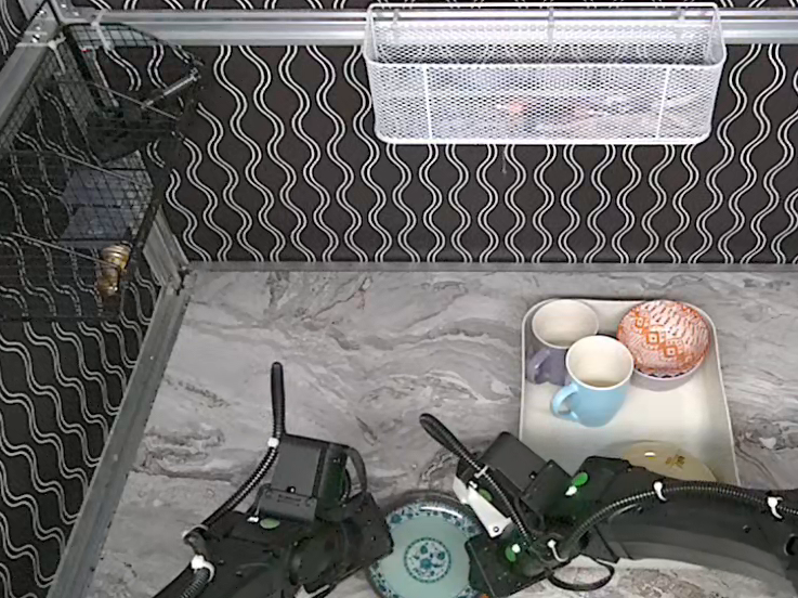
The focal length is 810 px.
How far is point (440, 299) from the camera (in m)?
1.186
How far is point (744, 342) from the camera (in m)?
1.137
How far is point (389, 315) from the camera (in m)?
1.174
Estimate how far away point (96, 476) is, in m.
1.062
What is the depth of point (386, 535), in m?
0.805
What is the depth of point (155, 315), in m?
1.238
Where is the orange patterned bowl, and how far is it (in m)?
(663, 337), 1.086 m
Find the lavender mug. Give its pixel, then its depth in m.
(548, 367), 1.057 m
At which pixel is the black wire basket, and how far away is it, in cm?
(46, 216), 94.8 cm
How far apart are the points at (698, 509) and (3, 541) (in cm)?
74.3
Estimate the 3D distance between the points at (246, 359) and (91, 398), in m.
0.198
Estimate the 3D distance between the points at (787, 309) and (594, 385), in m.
0.382
